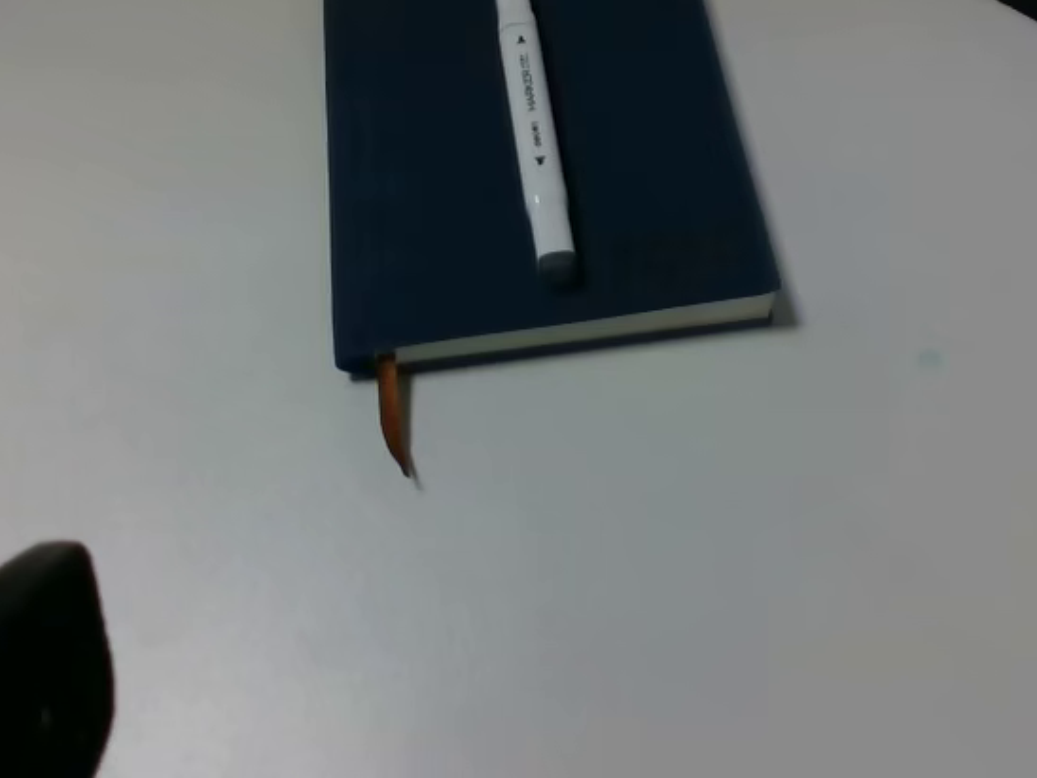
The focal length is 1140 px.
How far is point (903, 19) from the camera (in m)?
0.48
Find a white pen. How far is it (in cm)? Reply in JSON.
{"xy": [540, 171], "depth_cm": 40.9}
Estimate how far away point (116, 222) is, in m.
0.45
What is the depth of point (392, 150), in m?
0.44
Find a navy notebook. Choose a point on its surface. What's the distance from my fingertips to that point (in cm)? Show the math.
Where the fingertips would meet: pixel (567, 610), depth ≈ 12.4 cm
Navy notebook: pixel (436, 277), depth ≈ 40.4 cm
Ahead = object depth - fingertip depth = 40.4 - 12.4 = 28.0 cm
Right of the fingertips ≈ -3.9 cm
Down from the fingertips ≈ -4.9 cm
Straight-line distance = sqrt(ahead^2 + right^2 + down^2) = sqrt(28.0^2 + (-3.9)^2 + (-4.9)^2) = 28.7 cm
